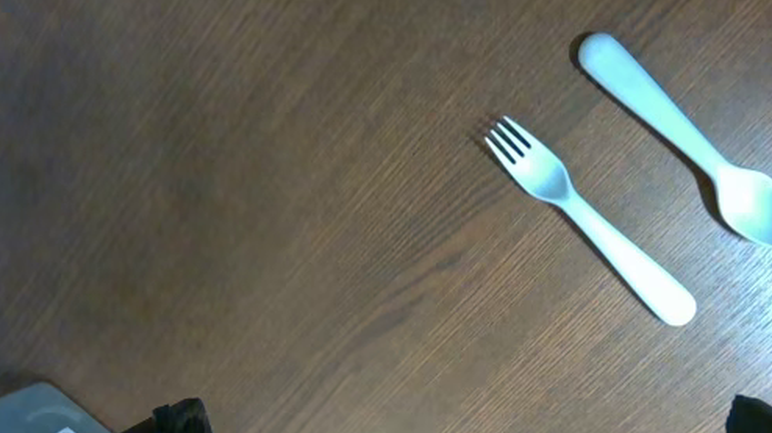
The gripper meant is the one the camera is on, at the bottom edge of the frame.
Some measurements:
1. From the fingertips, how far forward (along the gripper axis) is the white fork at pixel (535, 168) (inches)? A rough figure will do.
8 in forward.
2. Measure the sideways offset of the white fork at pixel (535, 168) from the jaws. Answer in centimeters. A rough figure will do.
Looks like 4 cm to the right.
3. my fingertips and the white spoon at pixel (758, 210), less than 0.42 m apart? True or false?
True
